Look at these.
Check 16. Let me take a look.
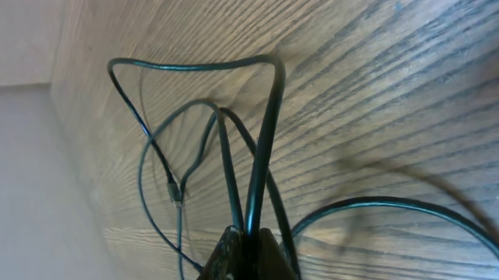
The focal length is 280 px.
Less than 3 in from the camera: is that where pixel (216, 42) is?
no
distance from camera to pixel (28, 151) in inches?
around 27.0 in
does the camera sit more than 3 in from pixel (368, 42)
yes
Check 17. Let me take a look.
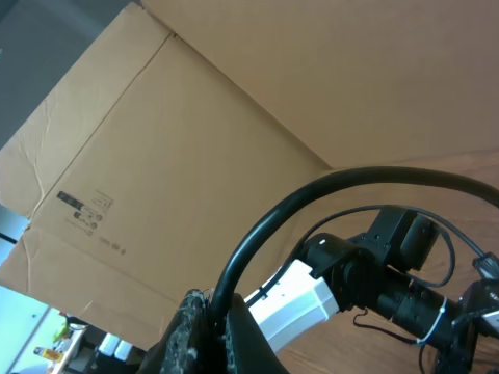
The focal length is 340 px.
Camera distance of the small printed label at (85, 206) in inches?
around 33.0 in
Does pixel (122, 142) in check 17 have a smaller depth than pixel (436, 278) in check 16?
no
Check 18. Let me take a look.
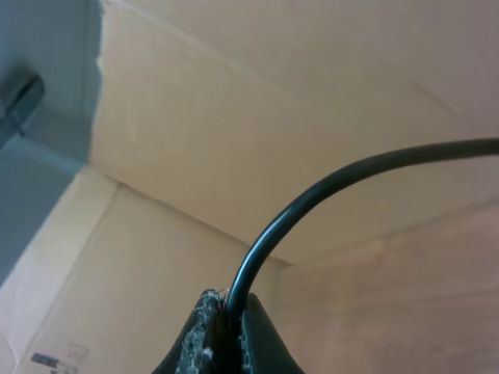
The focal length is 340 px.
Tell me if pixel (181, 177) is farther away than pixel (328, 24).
yes
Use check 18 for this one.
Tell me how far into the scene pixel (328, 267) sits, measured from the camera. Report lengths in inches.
around 39.9 in
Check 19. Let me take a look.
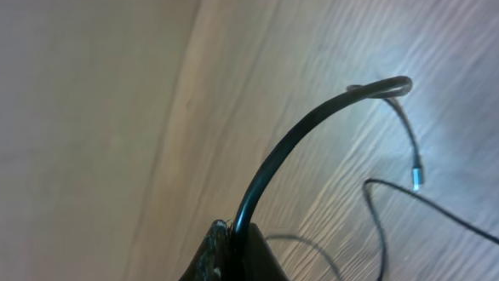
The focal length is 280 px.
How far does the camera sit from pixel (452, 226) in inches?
around 13.8 in
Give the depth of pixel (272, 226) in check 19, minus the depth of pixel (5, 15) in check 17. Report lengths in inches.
-88.3 in
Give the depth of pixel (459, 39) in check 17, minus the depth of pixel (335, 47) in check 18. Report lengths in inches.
3.7 in
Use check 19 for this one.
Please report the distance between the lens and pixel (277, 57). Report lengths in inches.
around 17.8 in
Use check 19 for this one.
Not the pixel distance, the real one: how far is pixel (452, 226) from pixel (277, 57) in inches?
around 13.2 in
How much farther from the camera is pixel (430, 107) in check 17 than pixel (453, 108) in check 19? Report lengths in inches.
14.6 in
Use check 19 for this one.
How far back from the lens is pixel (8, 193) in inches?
around 17.8 in
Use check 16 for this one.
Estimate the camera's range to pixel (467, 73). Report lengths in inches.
around 4.1 in
